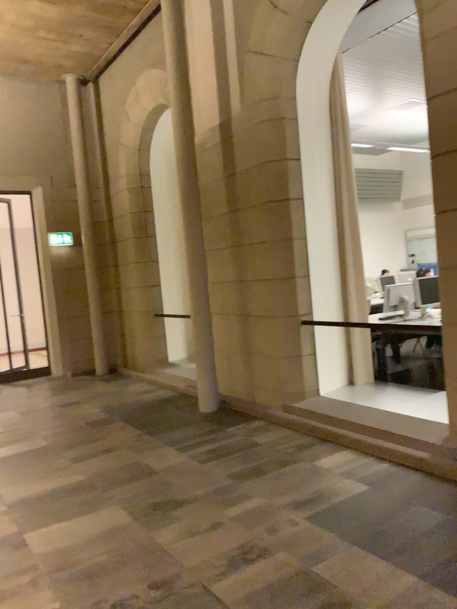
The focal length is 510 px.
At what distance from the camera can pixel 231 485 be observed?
3.48 metres

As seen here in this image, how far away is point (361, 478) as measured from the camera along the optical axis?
3416mm

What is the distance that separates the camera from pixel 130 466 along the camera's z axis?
398cm

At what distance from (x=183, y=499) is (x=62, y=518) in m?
0.77

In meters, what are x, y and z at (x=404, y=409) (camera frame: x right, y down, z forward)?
(1.52, 0.95, 4.35)

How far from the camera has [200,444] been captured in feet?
14.3

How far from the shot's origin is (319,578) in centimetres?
236

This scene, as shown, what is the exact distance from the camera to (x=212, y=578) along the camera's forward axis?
2.43 m

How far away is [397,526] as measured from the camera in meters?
2.76

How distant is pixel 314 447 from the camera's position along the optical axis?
4113 millimetres

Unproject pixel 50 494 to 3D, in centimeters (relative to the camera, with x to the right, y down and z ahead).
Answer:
(-125, 139, 357)

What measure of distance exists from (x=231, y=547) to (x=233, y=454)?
139 centimetres

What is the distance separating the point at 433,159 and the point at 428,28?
86 centimetres

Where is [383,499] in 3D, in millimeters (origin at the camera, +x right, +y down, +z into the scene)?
(945, 1224, 3078)

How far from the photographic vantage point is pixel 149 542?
9.22ft
